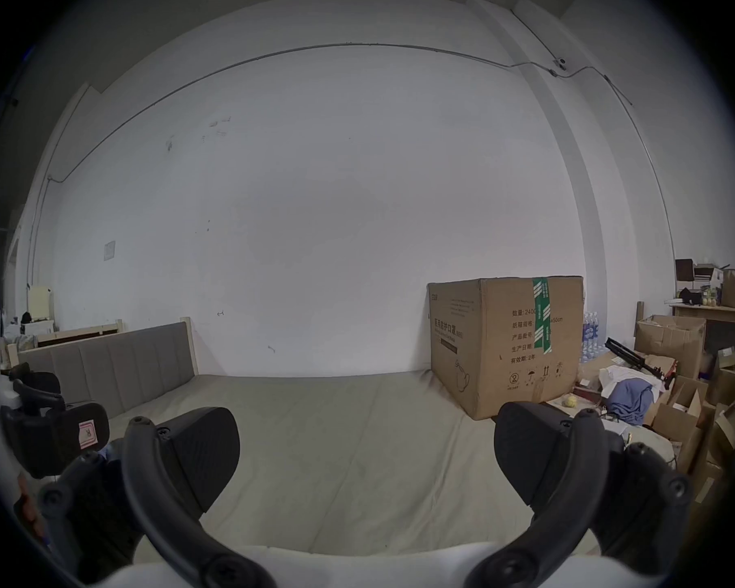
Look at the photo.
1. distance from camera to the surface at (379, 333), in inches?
about 50.9 in
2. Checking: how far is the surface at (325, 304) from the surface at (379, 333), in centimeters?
about 34.5 cm
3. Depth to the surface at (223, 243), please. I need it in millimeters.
about 1252 mm
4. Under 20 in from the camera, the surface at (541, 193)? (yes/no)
no
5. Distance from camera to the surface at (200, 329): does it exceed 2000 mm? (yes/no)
no
